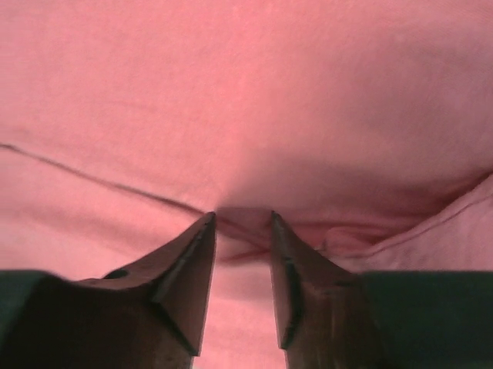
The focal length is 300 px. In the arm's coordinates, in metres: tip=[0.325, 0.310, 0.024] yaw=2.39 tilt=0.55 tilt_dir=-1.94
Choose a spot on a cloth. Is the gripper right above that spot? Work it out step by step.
Cloth: at (336, 114)
Where the gripper would land: (246, 213)
Offset right in the image ≈ 0.040 m
Offset up in the image ≈ 0.051 m
Image right, in the arm's axes = (cos(yaw), sin(yaw)) = (cos(2.39), sin(2.39)) = (-0.731, 0.683)
Image up, in the arm's axes = (-sin(yaw), cos(yaw)) = (-0.683, -0.731)
Move = offset right × image right + offset up × image up = 0.040 × (-0.731, 0.683) + 0.051 × (-0.683, -0.731) = (-0.064, -0.010) m
Goal = tip + move = (0.325, 0.310) + (-0.064, -0.010) = (0.261, 0.300) m
Distance to move = √((-0.064)² + (-0.010)²) = 0.065 m
Lined up (within 0.02 m)? 0.065 ≥ 0.02, so no
